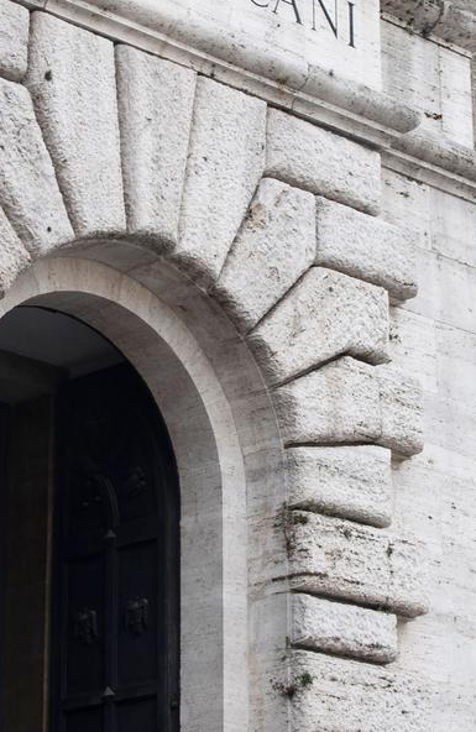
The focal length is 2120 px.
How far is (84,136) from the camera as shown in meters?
9.35

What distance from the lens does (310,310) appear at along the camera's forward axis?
10.1m

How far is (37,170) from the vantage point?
9128mm

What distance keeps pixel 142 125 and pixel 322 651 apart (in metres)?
2.51

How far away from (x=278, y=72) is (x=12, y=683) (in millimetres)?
3452

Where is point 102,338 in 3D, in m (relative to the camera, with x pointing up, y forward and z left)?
(0.14, 10.60, 0.68)

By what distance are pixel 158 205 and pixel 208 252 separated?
1.11ft

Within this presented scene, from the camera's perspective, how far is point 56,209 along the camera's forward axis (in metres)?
9.17

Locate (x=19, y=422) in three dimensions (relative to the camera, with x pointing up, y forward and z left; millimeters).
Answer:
(-309, 11647, 1204)

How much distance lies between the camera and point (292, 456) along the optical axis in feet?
32.4

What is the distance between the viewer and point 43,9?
9412mm

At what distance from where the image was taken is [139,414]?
10438mm

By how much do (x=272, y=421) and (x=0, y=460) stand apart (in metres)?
2.24

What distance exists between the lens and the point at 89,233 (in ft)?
30.5

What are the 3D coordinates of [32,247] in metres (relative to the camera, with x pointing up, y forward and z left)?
(0.50, 9.07, 0.88)

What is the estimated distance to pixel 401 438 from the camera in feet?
33.9

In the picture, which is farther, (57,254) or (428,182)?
(428,182)

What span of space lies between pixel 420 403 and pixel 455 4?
3.51 m

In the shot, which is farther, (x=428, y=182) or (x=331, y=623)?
(x=428, y=182)

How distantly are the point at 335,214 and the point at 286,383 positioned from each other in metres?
0.97
